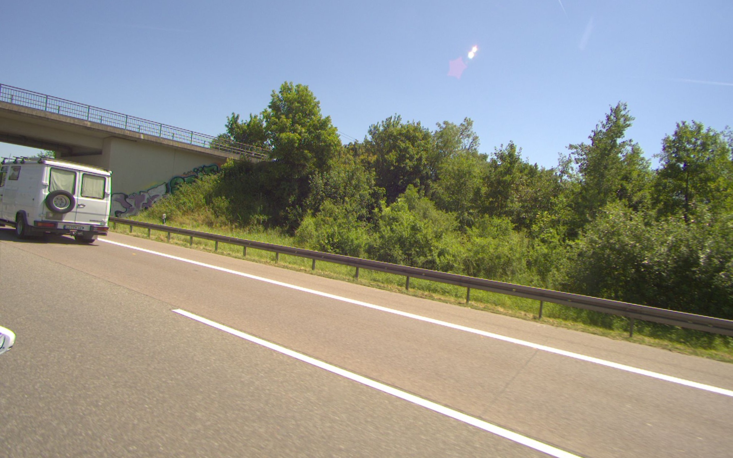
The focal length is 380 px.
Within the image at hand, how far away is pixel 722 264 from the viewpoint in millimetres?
10624

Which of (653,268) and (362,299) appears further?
(653,268)

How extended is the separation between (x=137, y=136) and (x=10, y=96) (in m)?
8.16

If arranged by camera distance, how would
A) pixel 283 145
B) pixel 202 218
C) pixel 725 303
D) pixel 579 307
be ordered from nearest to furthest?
pixel 579 307, pixel 725 303, pixel 202 218, pixel 283 145

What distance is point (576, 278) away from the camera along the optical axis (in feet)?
40.6

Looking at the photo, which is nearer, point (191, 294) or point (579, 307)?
point (191, 294)

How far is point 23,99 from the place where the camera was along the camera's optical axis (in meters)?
27.6

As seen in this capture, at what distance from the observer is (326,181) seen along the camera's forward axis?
111ft

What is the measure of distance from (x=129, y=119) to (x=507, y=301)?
3100cm

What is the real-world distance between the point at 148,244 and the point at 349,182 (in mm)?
16452

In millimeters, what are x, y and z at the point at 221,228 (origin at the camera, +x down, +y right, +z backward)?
(-728, -10491, -26870)

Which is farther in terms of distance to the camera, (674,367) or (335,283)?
(335,283)

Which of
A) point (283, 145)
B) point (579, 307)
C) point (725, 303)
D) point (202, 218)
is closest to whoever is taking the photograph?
point (579, 307)

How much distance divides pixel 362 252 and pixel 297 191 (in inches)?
541

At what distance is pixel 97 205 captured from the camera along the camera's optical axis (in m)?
10.4

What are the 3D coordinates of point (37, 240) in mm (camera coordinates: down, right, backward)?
(28, -10311, -11737)

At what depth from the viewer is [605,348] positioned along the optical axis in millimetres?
7294

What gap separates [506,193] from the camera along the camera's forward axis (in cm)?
2832

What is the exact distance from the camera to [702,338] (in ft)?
32.7

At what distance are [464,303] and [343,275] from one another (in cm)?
585

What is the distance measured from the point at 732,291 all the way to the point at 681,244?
1.60 metres

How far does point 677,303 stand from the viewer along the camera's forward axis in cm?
1113

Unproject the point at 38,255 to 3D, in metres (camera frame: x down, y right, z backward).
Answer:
(0.41, -8.44, -9.65)
